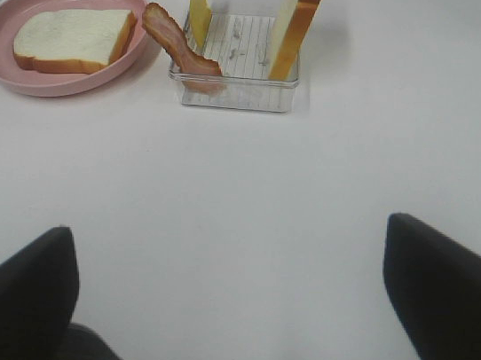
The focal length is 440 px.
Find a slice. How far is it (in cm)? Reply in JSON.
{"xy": [73, 40], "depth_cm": 51.7}
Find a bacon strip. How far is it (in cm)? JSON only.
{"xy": [159, 25], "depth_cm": 43.8}
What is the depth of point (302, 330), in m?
0.330
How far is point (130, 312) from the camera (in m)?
0.342
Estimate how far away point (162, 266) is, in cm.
36.5
